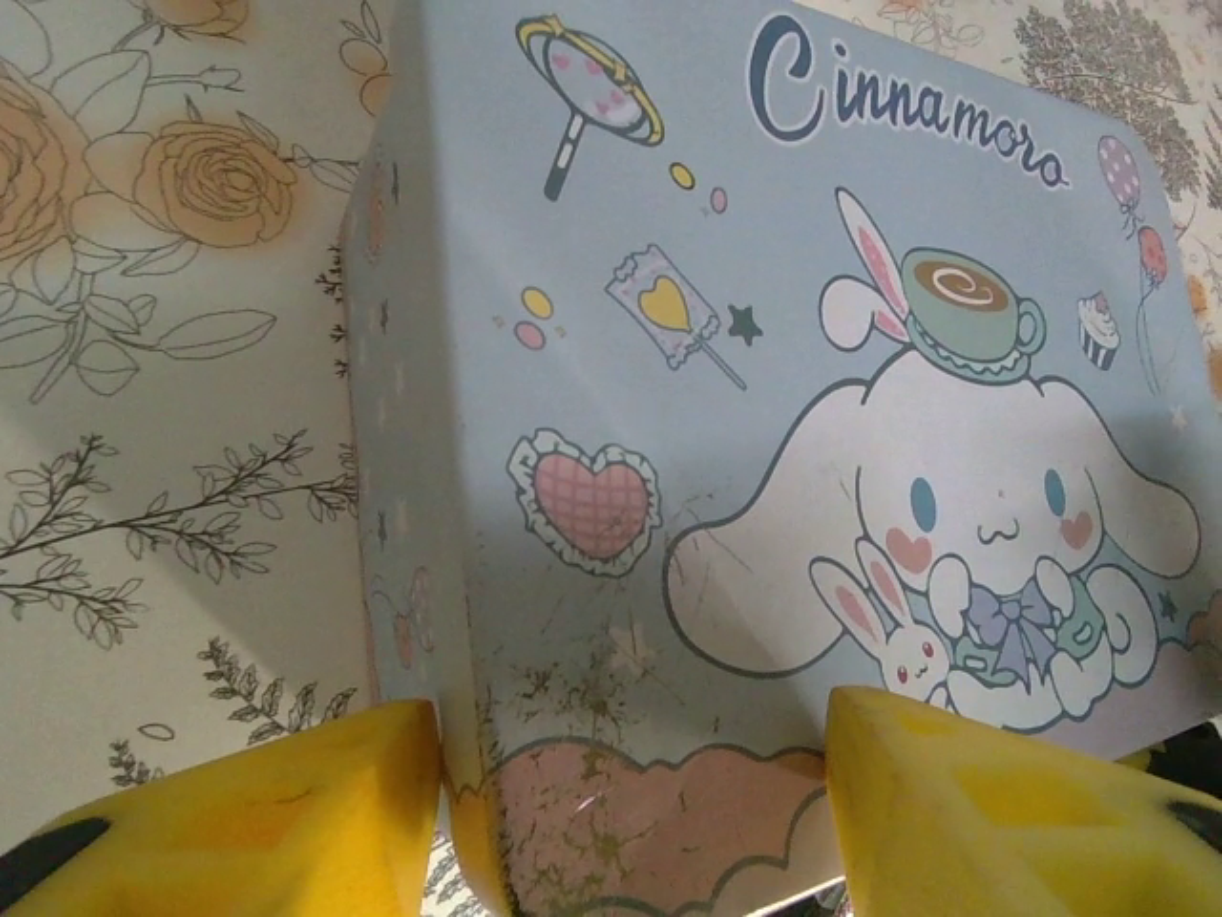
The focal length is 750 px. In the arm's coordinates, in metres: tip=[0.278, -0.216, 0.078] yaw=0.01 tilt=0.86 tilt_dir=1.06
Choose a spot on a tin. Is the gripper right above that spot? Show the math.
Tin: at (764, 383)
Going straight down, the gripper lands at: (631, 732)
Gap right in the image ~ 0.018 m
Gap up in the image ~ 0.047 m
Image right, in the arm's axes = (cos(yaw), sin(yaw)) = (cos(0.01), sin(0.01)) = (1.000, 0.010)
Image up, in the arm's axes = (-sin(yaw), cos(yaw)) = (-0.010, 1.000)
Move = gap right * image right + gap up * image up = 0.018 * (1.000, 0.010) + 0.047 * (-0.010, 1.000) = (0.018, 0.047) m
New position = tip + move = (0.278, -0.216) + (0.018, 0.047) = (0.296, -0.169) m
Distance to move = sqrt(0.018**2 + 0.047**2) = 0.050 m
Lined up (within 0.02 m)? 0.050 >= 0.02, so no
